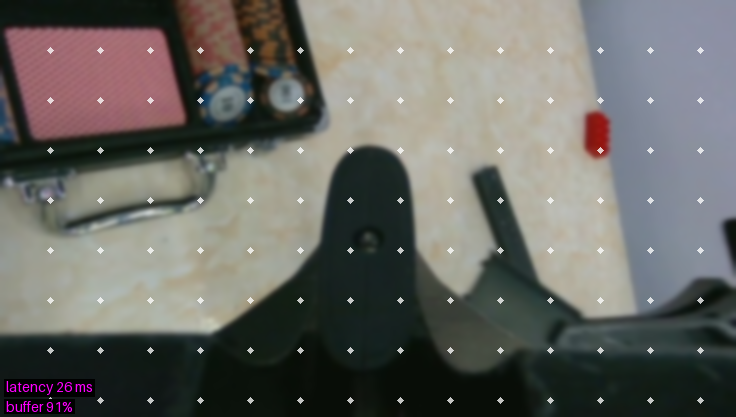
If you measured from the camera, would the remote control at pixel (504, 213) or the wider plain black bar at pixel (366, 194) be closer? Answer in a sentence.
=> The closer one is the wider plain black bar.
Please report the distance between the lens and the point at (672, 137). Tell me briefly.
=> 0.761 metres.
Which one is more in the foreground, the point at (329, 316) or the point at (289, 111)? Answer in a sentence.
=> It looks like the point at (329, 316) is nearer.
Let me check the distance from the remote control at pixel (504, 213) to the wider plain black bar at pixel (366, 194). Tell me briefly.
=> Best guess: 0.490 metres.
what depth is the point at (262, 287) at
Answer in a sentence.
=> It's 0.363 metres away.
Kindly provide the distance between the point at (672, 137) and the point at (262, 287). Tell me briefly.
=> Just about 0.703 metres.
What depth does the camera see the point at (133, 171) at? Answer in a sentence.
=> It's roughly 0.316 metres from the lens.
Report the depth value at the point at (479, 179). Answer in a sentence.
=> The depth is 0.536 metres.
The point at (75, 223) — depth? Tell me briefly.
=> Somewhere near 0.285 metres.
